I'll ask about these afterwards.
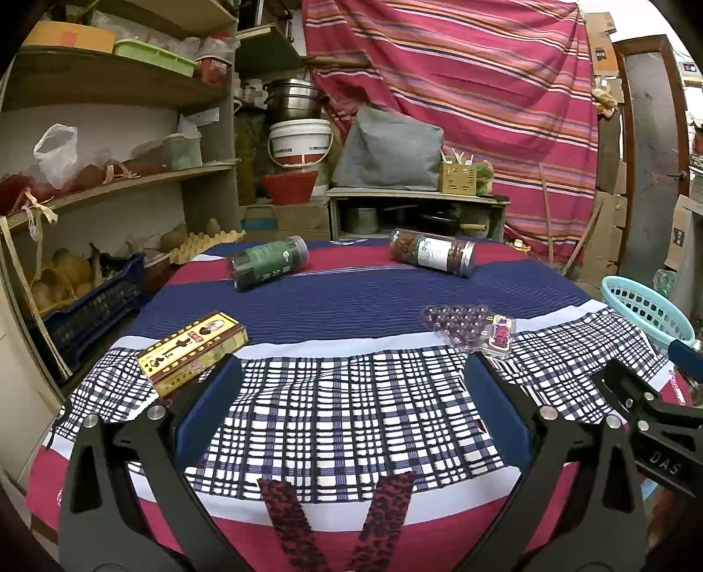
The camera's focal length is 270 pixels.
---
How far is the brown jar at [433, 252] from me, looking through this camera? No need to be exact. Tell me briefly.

42 cm.

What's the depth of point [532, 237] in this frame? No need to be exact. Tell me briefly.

Maybe 140 cm.

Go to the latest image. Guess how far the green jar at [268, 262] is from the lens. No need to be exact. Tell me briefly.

40 cm.

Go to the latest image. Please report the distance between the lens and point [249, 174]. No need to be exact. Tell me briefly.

107 cm from the camera.

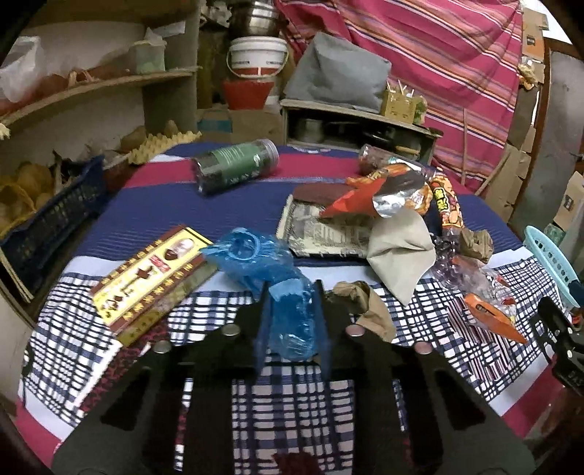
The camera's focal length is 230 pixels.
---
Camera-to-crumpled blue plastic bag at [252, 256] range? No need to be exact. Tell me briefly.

That's 15 cm.

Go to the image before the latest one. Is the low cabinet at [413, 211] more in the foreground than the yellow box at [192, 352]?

nope

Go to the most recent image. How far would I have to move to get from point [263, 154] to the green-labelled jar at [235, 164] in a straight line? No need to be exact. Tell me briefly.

I'd say 5 cm.

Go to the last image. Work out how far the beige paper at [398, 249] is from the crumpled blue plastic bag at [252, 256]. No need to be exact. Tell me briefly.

13 cm or so.

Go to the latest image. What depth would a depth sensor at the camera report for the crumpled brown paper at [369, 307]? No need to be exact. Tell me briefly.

About 12 cm from the camera.

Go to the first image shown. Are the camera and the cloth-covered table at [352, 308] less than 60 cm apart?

yep

